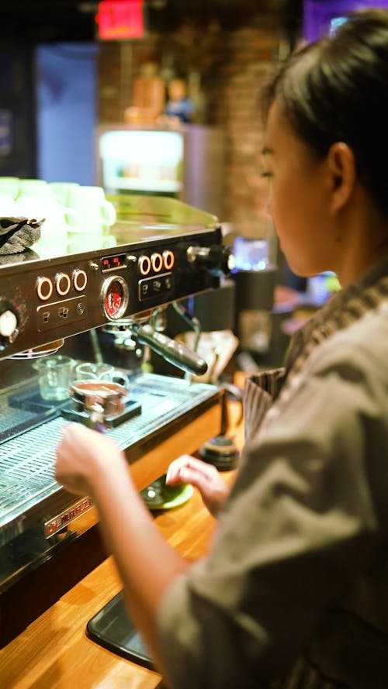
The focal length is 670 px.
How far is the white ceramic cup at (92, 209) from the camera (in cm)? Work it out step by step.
Edge pixels: (68, 210), (115, 211)
Actual size: about 9.3 cm
Size in the image = sqrt((115 - 68)^2 + (211 - 210)^2) = 47 px
Distance from the camera = focal length * actual size / size in the image = 670 * 9.3 / 47 = 132.6 cm
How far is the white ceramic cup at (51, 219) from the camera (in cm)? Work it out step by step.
Edge pixels: (19, 214), (77, 214)
Actual size: about 10.2 cm
Size in the image = 77 - 19 = 58 px
Distance from the camera = focal length * actual size / size in the image = 670 * 10.2 / 58 = 117.8 cm
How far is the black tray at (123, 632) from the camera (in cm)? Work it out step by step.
Edge pixels: (118, 593), (152, 670)
Actual size: about 12.3 cm
Size in the image = sqrt((152 - 118)^2 + (670 - 593)^2) = 84 px
Distance from the camera = focal length * actual size / size in the image = 670 * 12.3 / 84 = 98.1 cm
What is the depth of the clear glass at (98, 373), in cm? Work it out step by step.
Edge pixels: (74, 370), (128, 377)
Actual size: about 10.7 cm
Size in the image = sqrt((128 - 74)^2 + (377 - 370)^2) = 54 px
Distance from the camera = focal length * actual size / size in the image = 670 * 10.7 / 54 = 132.8 cm
